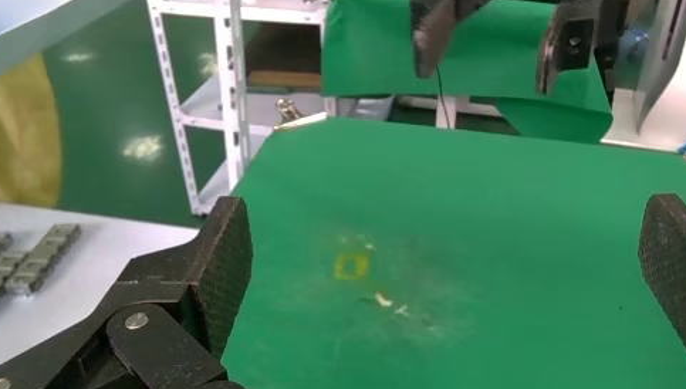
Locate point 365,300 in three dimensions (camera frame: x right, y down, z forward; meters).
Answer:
(0.023, 0.101, 0.598)

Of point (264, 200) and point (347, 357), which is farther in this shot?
point (264, 200)

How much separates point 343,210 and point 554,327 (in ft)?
0.88

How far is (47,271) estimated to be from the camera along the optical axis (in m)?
0.77

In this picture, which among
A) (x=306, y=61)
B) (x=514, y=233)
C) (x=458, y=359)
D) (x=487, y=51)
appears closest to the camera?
(x=458, y=359)

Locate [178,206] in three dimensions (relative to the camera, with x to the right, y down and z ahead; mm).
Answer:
(-547, 39, 2142)

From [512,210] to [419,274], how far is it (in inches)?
6.49

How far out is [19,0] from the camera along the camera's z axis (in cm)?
43.2

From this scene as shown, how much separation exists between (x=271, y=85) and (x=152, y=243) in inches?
52.94

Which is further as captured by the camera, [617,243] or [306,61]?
[306,61]

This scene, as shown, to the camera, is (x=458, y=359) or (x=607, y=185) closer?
(x=458, y=359)

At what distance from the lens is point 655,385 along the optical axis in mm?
516

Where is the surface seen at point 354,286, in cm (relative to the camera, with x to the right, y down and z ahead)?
(1.3, 9.0, 61.5)

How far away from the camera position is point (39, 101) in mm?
871

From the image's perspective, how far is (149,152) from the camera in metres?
2.41

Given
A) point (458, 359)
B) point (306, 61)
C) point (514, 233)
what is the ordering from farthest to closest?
point (306, 61)
point (514, 233)
point (458, 359)

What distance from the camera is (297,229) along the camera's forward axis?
0.69 metres

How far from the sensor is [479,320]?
1.900 feet

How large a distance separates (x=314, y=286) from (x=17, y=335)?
0.33 m

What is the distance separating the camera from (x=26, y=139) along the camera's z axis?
0.88 meters

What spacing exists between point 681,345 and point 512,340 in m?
0.16

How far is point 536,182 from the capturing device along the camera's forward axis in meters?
0.78

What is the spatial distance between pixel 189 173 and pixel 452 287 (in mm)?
1586
